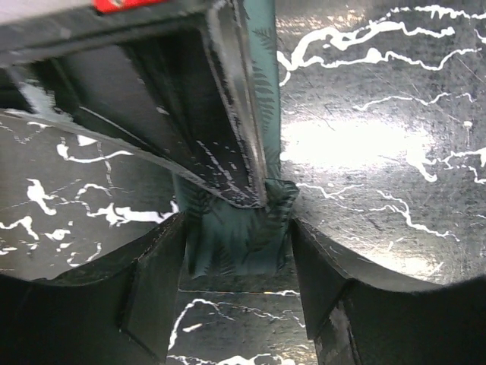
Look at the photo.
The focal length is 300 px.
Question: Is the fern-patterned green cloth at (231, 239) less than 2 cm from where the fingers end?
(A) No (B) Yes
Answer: (B)

